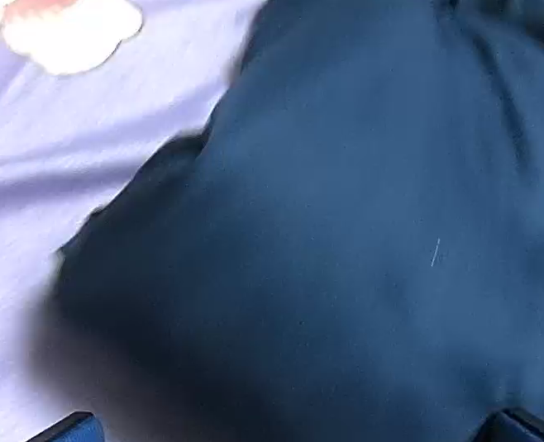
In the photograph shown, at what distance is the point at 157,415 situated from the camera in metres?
0.175

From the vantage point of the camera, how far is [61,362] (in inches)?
7.06

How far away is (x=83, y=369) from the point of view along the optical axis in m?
0.178

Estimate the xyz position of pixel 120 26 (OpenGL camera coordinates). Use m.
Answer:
(-0.068, 0.087, -0.262)

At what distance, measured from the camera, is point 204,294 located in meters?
0.150

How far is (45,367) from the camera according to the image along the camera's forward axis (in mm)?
178

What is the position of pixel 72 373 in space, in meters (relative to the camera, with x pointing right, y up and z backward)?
(-0.061, -0.045, -0.177)

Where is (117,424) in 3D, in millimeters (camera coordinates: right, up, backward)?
(-45, -58, -170)

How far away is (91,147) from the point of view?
0.747 feet

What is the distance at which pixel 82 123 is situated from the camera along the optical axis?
0.231 m

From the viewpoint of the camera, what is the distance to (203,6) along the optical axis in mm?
289

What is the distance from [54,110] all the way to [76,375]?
0.107 meters

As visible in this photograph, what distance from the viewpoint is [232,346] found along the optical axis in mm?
148
